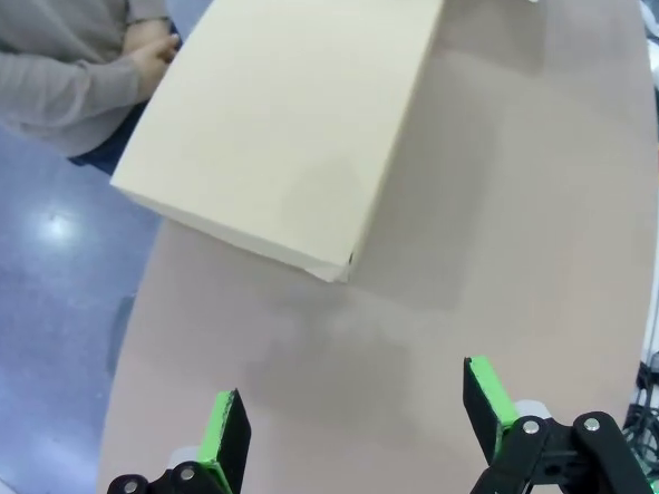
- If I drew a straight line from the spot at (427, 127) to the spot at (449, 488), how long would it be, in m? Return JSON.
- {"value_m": 0.405}
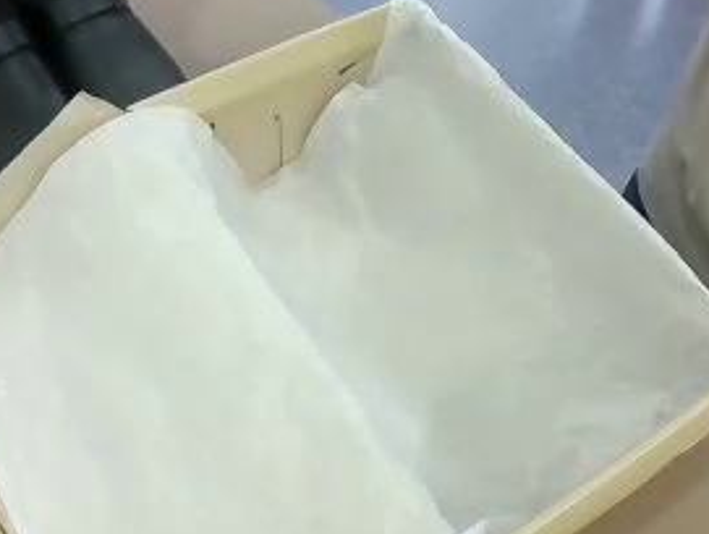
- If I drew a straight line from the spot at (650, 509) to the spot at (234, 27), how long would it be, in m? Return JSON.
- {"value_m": 0.500}
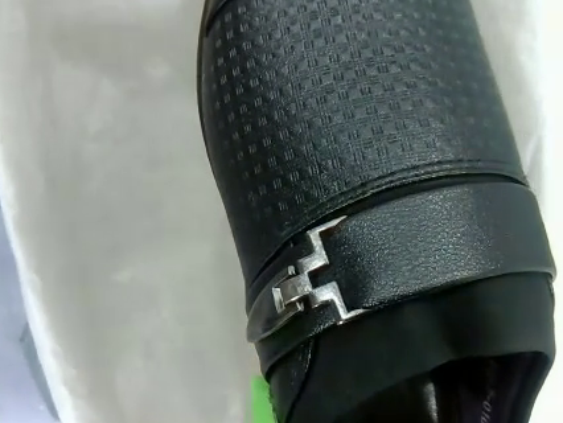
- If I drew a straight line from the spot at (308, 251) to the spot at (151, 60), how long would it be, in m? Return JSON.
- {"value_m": 0.191}
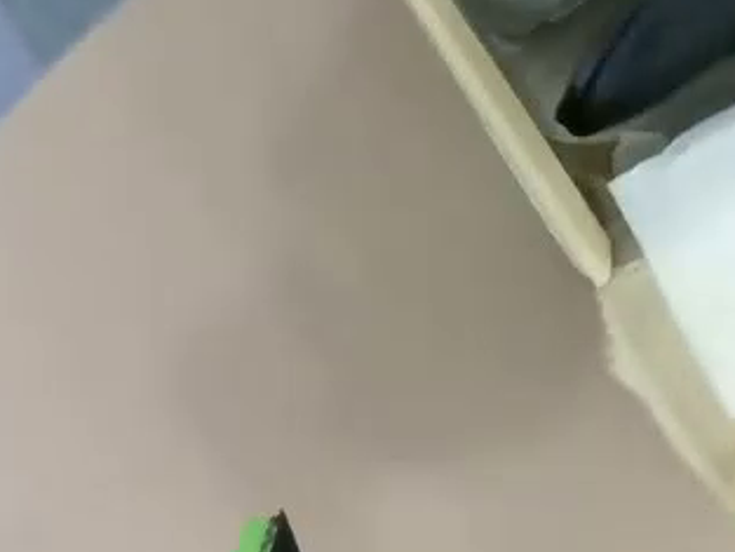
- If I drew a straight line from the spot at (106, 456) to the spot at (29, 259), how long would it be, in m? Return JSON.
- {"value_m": 0.123}
